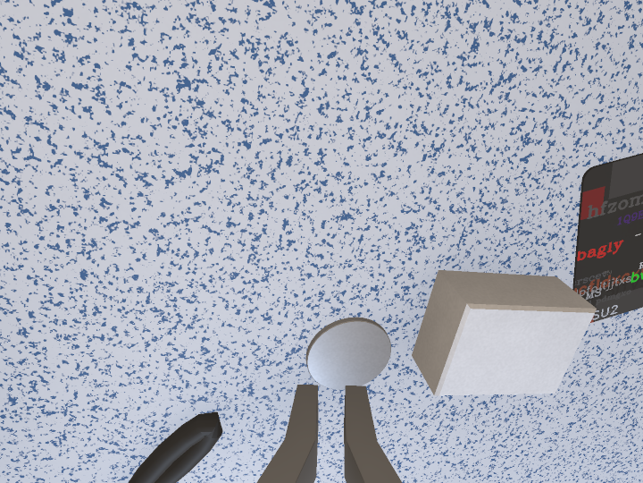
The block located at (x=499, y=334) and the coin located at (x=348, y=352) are 4.1 cm apart.
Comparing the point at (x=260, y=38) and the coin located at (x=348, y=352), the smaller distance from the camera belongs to the point at (x=260, y=38).
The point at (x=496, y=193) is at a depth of 12.1 cm.
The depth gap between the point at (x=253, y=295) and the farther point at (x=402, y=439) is 3.7 cm.
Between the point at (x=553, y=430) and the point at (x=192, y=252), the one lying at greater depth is the point at (x=553, y=430).
